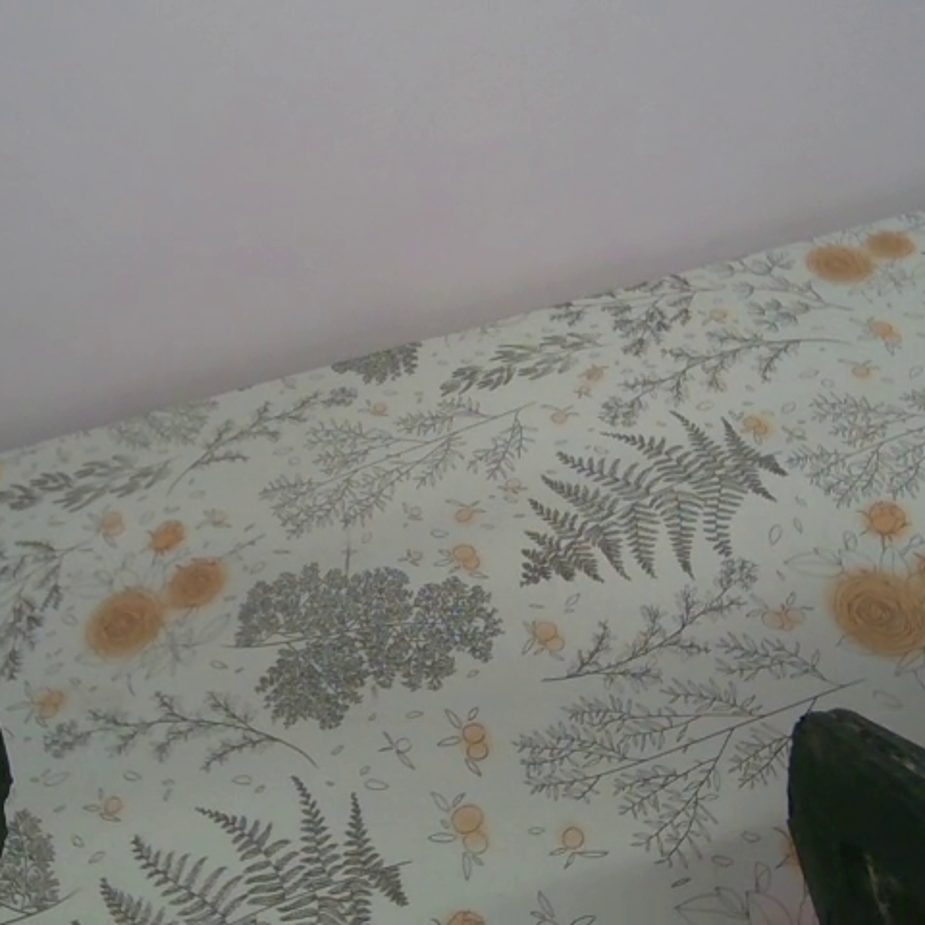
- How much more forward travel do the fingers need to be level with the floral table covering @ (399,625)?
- 264 mm
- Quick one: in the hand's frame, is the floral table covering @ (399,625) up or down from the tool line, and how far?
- down 174 mm
